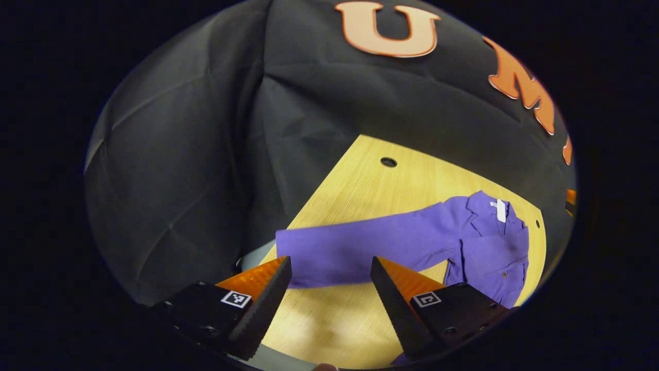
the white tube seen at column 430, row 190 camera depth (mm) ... Not visible.
camera-to-point column 404, row 206 distance (mm) ... 362
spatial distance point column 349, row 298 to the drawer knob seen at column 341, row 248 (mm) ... No drawer knob visible.
the light wooden table seen at column 370, row 190 observed depth (mm) ... 400
